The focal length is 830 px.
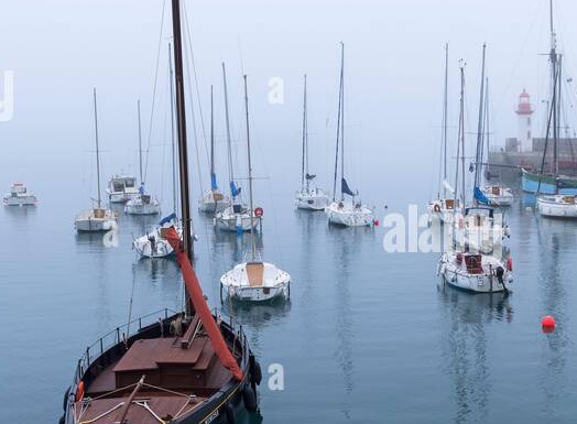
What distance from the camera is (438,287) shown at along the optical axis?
51.8m

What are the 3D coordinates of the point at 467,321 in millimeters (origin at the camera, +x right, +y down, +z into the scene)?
(9286, 5678, 42370)

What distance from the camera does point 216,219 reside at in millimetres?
80867

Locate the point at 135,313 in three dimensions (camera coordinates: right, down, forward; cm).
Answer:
(-853, 593, 4987)

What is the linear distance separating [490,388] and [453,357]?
195 inches

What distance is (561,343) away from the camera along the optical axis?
36899mm

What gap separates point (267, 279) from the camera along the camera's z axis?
163ft

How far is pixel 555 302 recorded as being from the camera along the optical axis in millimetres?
46400

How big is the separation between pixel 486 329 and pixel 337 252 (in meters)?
31.6

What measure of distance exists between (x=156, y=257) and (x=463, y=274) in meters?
28.5

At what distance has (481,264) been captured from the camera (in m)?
48.6

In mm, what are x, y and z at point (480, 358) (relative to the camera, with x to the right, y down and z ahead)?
(8264, 6336, 34938)

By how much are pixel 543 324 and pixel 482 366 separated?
7.19 m

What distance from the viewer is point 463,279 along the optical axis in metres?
48.7

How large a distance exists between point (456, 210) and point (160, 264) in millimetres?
25538

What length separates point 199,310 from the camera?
27328 mm

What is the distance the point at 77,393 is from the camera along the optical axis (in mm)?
25221

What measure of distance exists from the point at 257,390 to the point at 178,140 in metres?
9.51
